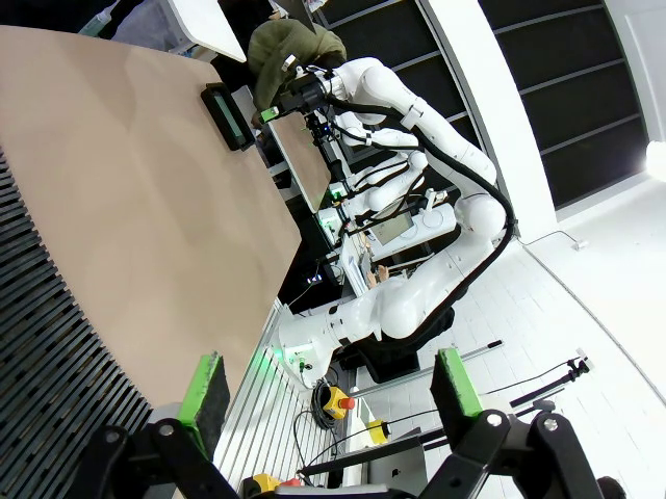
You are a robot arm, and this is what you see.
Depth reading at the rack at 53,352?

24 centimetres

Which is the far one, the spot at pixel 283,461 or the spot at pixel 70,332?

The spot at pixel 283,461

Distance of the spot at pixel 176,239 from the lens?

52 centimetres

Camera distance of the spot at pixel 631,189?

439 centimetres

How far is the spot at pixel 57,346 from me, looking through this camera?

25 centimetres

